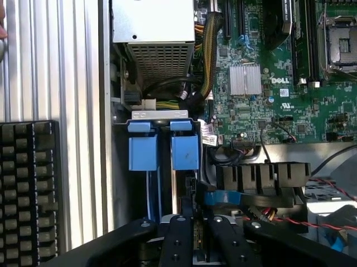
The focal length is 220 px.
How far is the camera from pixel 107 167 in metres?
0.158

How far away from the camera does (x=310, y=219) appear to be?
0.235 metres

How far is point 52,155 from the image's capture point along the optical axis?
30.3 centimetres

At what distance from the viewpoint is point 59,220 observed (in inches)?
12.08

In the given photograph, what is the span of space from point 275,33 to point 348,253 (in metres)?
0.248

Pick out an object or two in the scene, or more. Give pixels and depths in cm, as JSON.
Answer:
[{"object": "disk", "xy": [184, 151], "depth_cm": 17.3}]

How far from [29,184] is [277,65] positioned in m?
0.385

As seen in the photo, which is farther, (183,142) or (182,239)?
(183,142)

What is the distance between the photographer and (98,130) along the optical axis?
332 millimetres

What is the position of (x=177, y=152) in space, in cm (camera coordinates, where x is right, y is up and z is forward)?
(0.0, -1.3, 17.3)

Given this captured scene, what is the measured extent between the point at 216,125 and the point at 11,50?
0.329m

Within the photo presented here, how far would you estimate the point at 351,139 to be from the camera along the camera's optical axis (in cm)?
32.1

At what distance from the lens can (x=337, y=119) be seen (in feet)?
1.020

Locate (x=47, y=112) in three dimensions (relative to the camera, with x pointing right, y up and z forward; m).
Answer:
(-0.197, 0.035, 0.329)

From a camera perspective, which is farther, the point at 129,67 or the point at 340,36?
the point at 340,36

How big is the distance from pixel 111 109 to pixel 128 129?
0.020m

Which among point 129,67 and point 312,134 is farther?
point 312,134

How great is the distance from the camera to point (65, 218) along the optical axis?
32.3 cm
